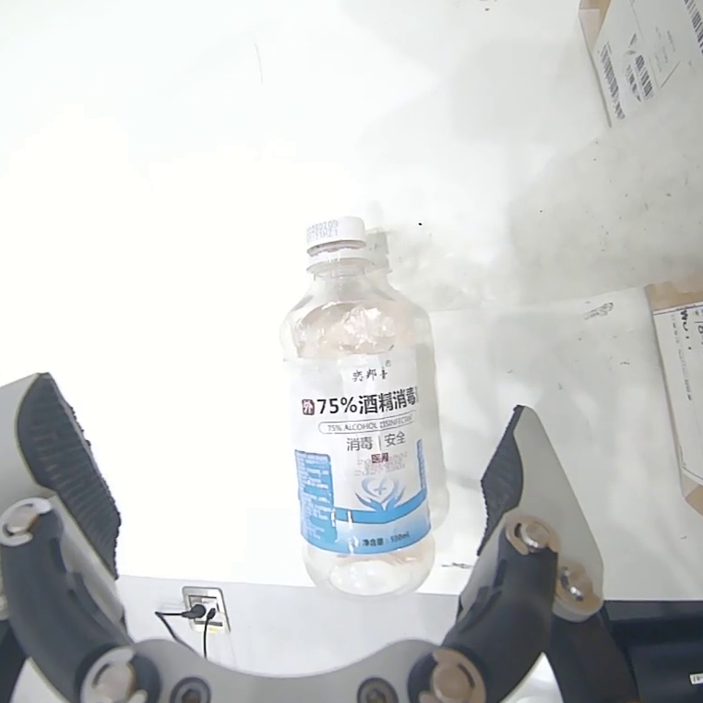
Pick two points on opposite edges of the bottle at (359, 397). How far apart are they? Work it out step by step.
Actual size ≈ 17.3 cm
Opposite edges: (347, 216), (374, 595)
Size in the image = √((374 - 347)² + (595 - 216)²) = 380 px
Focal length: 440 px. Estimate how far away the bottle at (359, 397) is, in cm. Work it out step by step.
Depth = focal length · actual size / size in the image = 440 · 17.3 / 380 = 20.0 cm
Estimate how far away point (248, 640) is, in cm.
34.4
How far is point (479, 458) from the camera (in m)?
0.234
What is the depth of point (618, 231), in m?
0.196
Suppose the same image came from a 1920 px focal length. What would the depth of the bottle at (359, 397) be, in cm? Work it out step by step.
Depth = focal length · actual size / size in the image = 1920 · 17.3 / 380 = 87.4 cm
